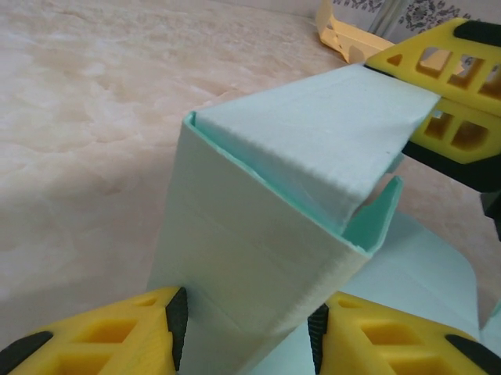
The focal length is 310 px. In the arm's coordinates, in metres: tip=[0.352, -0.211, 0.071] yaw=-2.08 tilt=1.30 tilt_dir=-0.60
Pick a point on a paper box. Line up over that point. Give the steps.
Paper box: pixel (258, 235)
Spot straight below the gripper: (247, 302)
Gap right in the picture ≈ -0.011 m, ignoring height (the point only appears right of the landing spot because of the viewpoint)
Gap up in the picture ≈ -0.005 m, ignoring height (the point only appears above the landing spot because of the viewpoint)
Picture right, in the arm's axes = (cos(yaw), sin(yaw)) = (cos(-2.08), sin(-2.08)) = (-0.487, -0.873)
Picture up, in the arm's axes = (-sin(yaw), cos(yaw)) = (0.873, -0.487)
Move = gap right · picture right + gap up · picture up = -0.011 · (-0.487, -0.873) + (-0.005) · (0.873, -0.487) = (0.001, 0.012) m
Target = tip + move = (0.352, -0.211) + (0.001, 0.012) = (0.353, -0.199) m
Length of the move = √(0.001² + 0.012²) = 0.012 m
Lined up before the move (within 0.02 m)? 0.012 < 0.02, so yes
